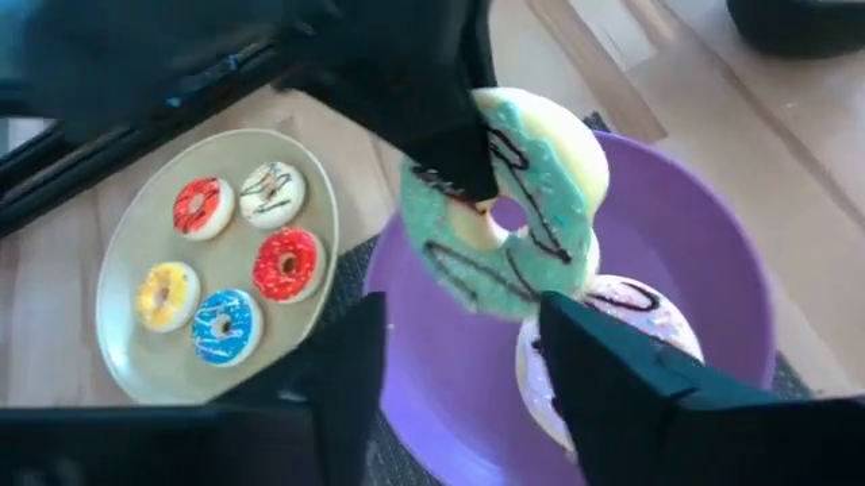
Is a leftward sweep from the image centre the one that risks meeting the white donut? no
A vertical line starts at the photo's centre and slides sideways. To reach a side edge without ever crossing the pale yellow plate near <135, 216>, which way should it slide, right or left? right
If the gripper moved right, as seen from its wrist camera, would that carry it toward the white donut? yes
